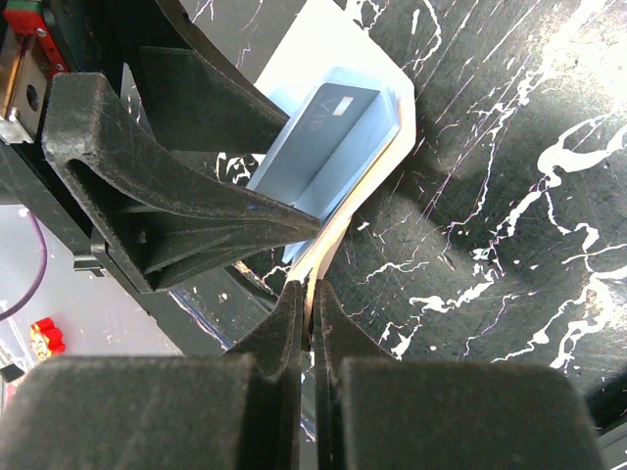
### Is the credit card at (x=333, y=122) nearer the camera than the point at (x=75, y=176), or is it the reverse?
The point at (x=75, y=176).

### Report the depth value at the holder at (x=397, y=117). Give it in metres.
About 0.154 metres.

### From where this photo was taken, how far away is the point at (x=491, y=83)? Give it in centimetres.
About 18.4 centimetres.

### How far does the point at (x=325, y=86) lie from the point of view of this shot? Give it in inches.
About 6.1 inches.

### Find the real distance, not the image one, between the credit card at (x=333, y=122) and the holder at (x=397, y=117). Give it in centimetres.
About 2.9 centimetres.

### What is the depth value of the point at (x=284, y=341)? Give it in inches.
About 3.4 inches.

